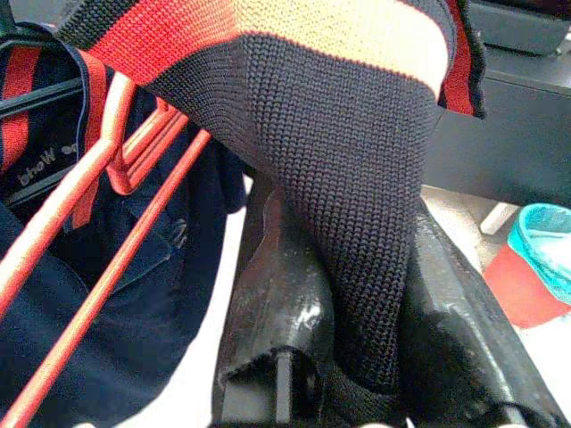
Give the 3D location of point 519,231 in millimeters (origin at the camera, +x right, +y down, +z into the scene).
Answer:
(564, 58, 846)

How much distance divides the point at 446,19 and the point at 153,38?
6.0 centimetres

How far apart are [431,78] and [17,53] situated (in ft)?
0.645

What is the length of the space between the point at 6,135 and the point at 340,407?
0.202 m

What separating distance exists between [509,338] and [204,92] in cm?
7.1

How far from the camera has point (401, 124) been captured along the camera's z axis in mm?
61

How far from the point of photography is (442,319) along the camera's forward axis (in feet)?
0.177

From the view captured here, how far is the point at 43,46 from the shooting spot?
0.179 meters

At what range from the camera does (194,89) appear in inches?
3.06

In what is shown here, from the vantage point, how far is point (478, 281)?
0.060 m

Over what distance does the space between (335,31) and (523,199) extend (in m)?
1.109

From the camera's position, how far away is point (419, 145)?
2.42 inches

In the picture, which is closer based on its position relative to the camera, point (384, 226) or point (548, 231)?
point (384, 226)

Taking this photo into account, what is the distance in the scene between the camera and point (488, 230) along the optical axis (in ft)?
3.781

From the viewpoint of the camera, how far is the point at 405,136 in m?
0.061

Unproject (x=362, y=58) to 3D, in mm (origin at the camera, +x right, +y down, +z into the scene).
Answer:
(13, -26, 61)

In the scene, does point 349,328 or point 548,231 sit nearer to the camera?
point 349,328

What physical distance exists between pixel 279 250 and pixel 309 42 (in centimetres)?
3.6

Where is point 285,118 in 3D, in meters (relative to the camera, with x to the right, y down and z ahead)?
(0.000, -0.015, 0.060)

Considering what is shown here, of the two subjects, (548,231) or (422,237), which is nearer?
(422,237)

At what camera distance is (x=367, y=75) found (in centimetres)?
6.1
